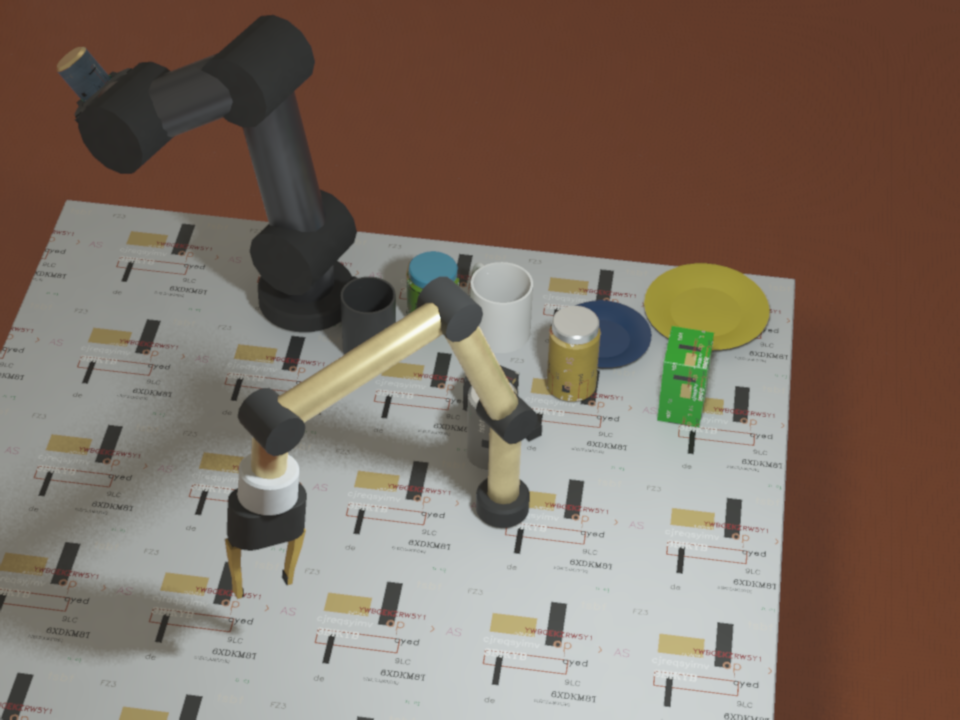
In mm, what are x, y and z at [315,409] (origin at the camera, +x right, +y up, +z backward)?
(-189, -57, -2409)

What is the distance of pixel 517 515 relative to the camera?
277.7 centimetres

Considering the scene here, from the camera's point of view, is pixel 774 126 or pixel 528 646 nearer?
pixel 528 646

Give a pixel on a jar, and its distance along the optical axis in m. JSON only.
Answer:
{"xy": [573, 353], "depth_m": 2.886}

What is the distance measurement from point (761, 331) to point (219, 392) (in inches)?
30.89

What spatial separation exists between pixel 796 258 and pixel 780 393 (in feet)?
4.74

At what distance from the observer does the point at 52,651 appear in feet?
8.64

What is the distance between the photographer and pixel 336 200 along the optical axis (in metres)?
3.00

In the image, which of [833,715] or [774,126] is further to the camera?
[774,126]

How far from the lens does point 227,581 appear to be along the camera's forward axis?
2718 mm

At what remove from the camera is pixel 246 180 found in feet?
14.84

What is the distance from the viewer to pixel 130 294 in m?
3.10

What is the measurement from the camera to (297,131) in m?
2.87

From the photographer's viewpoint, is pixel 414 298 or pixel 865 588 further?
pixel 865 588

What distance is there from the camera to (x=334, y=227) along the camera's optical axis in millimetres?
2987

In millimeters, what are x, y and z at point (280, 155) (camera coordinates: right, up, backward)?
(-273, 280, -2873)

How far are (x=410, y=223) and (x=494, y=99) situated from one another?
465 millimetres

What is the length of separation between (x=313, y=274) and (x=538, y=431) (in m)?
0.39
